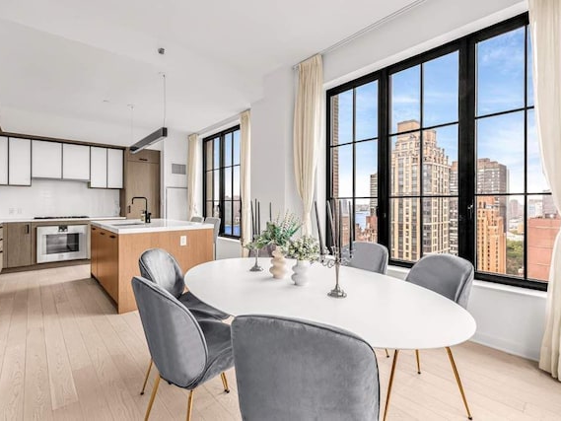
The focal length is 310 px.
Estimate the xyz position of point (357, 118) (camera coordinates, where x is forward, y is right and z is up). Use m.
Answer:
(3.61, 0.90, 1.08)

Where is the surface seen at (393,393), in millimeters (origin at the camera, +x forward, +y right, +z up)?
(1881, 694, -1122)

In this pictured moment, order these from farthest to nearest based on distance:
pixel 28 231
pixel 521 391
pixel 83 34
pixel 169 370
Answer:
pixel 28 231 → pixel 83 34 → pixel 521 391 → pixel 169 370

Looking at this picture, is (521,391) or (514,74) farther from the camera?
(514,74)

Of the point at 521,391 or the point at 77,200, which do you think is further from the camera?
the point at 77,200

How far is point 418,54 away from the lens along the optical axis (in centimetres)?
300

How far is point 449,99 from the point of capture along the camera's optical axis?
9.30 ft

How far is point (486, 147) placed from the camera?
8.52ft

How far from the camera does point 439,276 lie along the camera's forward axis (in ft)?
6.18

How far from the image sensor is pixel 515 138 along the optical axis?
8.03 feet

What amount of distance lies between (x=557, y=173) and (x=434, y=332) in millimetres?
1762

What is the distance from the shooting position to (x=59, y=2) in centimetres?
288

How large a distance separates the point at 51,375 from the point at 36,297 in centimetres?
227

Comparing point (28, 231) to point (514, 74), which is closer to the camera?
point (514, 74)

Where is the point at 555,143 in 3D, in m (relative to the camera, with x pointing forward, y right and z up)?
(2.06, 1.86, 0.45)

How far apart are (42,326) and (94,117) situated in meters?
4.19

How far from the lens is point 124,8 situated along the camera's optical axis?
2936 millimetres

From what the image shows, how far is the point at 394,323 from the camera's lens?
3.88ft

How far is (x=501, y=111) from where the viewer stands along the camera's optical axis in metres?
2.50

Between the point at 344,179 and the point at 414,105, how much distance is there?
112cm

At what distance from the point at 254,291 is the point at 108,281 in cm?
279

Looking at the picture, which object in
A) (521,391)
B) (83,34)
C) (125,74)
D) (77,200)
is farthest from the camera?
(77,200)

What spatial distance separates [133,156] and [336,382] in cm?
690
